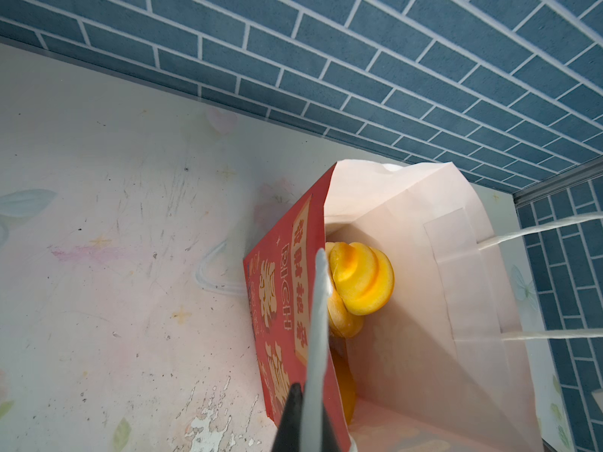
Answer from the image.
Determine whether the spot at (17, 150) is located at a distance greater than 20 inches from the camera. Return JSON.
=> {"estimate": false}
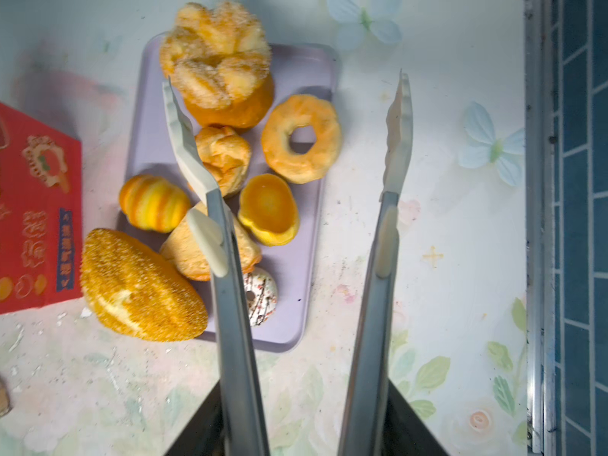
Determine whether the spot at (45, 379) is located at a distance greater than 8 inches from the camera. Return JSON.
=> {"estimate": true}
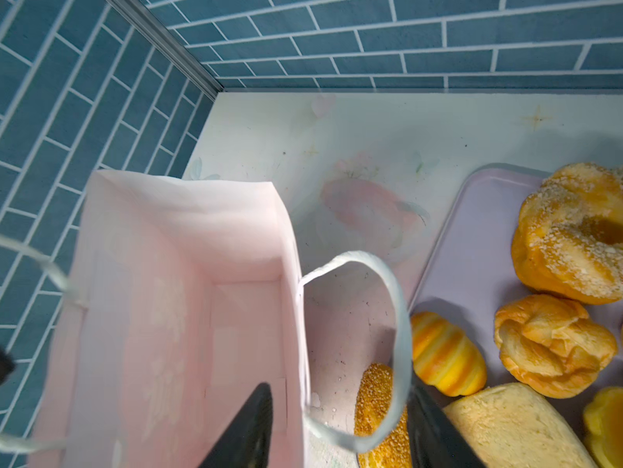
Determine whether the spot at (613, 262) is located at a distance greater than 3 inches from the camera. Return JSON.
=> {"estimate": true}
